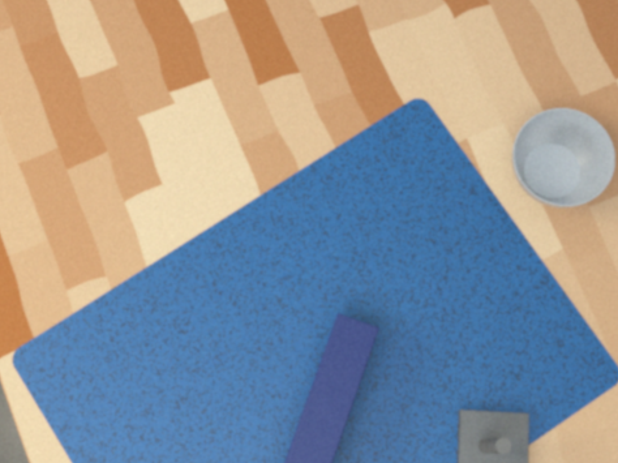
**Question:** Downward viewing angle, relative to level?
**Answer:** 76°

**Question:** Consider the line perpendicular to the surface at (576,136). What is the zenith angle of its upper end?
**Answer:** 58°

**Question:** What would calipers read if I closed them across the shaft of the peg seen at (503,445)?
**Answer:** 12 millimeters

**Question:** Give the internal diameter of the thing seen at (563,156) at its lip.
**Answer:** 83 millimeters

